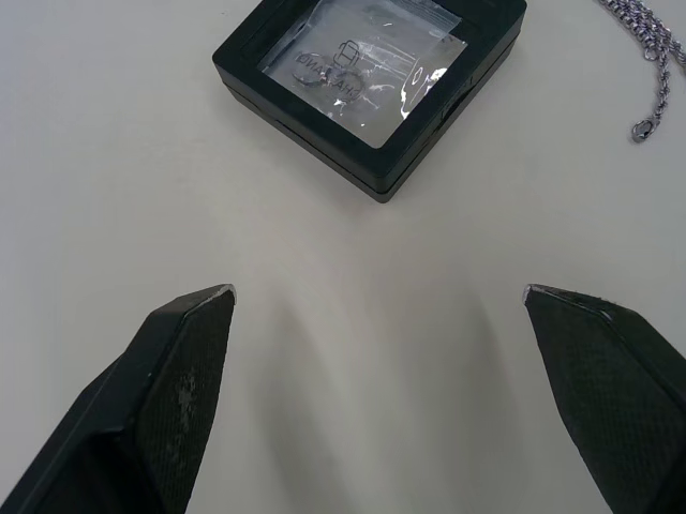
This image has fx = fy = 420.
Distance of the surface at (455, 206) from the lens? It's 128 millimetres away.
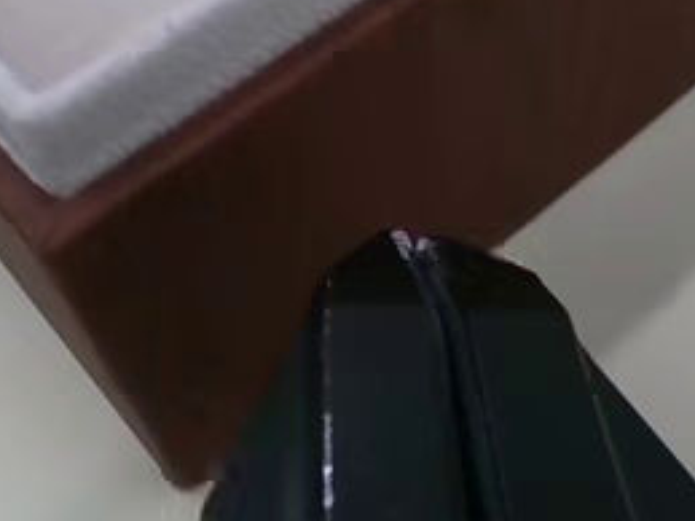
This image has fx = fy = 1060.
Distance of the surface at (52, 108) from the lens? It's 81 millimetres away.
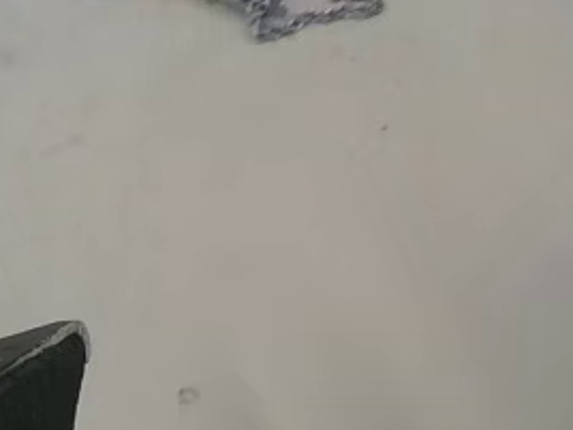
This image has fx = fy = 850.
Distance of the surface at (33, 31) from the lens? It's 214 millimetres away.
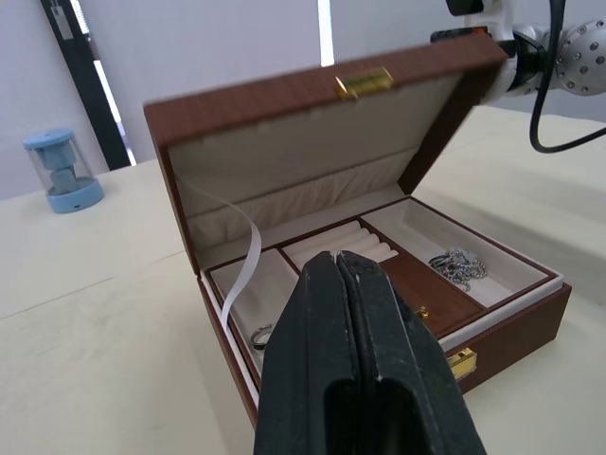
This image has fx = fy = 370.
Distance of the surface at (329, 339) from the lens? It's 63 millimetres away.
